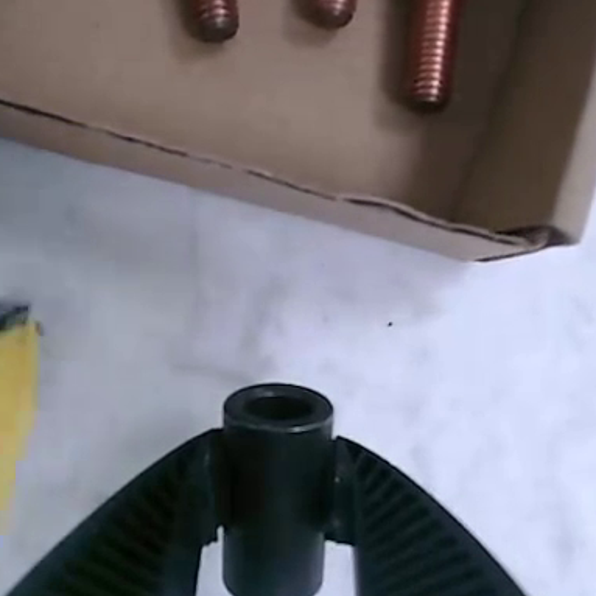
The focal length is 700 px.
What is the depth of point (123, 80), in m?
0.145
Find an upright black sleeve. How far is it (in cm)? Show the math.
Location: (277, 509)
Edges: (219, 491), (332, 501)
Size in the image = sqrt((332 - 219)^2 + (501 - 491)^2) = 113 px
Actual size ≈ 2.1 cm
Distance = focal length * actual size / size in the image = 700 * 2.1 / 113 = 13.0 cm
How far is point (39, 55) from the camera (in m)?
0.144
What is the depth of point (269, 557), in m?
0.127
